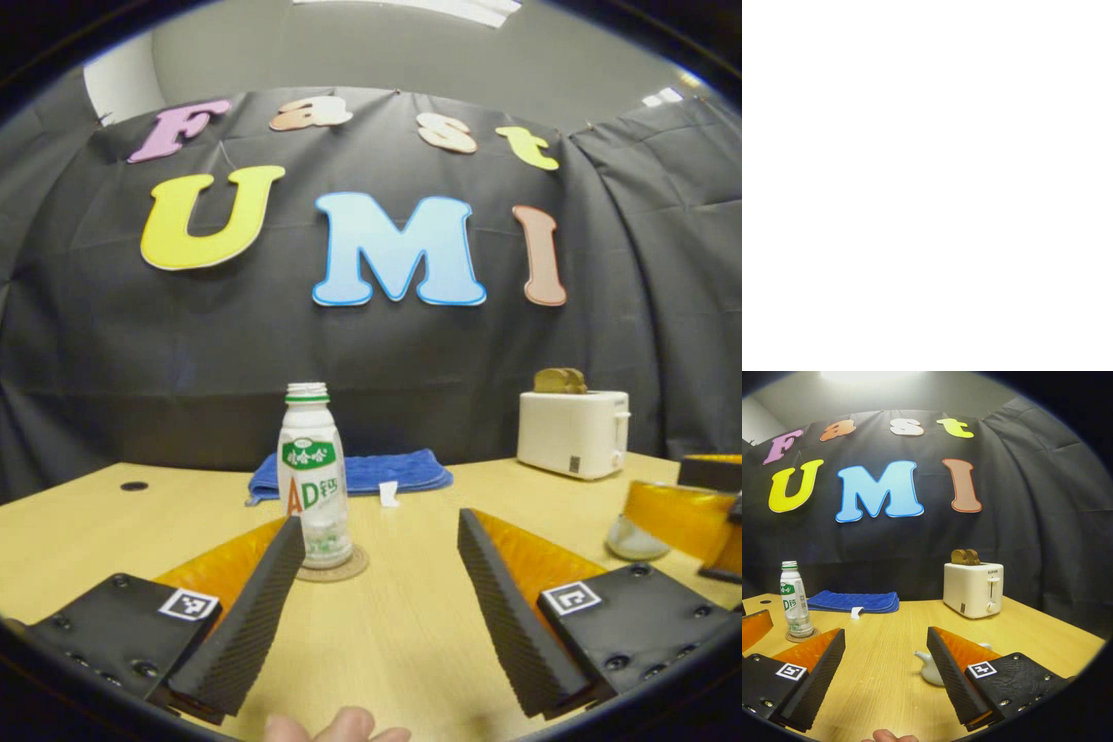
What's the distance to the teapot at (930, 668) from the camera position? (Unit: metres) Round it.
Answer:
0.18 meters
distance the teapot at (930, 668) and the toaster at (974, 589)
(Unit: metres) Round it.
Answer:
0.28 meters
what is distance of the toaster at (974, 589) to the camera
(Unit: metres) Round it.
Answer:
0.42 meters
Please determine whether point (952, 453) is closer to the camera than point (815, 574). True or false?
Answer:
false
